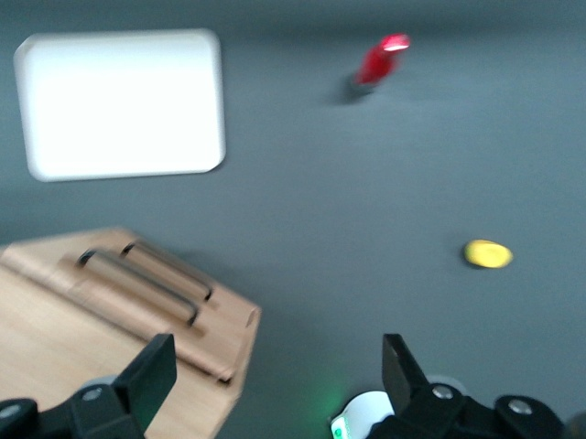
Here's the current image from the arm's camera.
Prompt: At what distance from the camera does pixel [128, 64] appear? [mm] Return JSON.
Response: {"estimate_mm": 692}

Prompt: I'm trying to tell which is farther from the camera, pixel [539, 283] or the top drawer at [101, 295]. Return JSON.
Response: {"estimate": "pixel [539, 283]"}

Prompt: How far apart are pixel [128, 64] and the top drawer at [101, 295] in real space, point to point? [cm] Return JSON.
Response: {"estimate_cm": 52.3}

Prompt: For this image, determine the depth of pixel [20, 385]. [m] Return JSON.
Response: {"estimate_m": 0.305}

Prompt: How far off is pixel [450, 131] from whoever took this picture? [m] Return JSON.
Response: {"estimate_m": 0.723}

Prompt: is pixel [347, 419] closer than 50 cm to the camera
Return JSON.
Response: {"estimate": false}

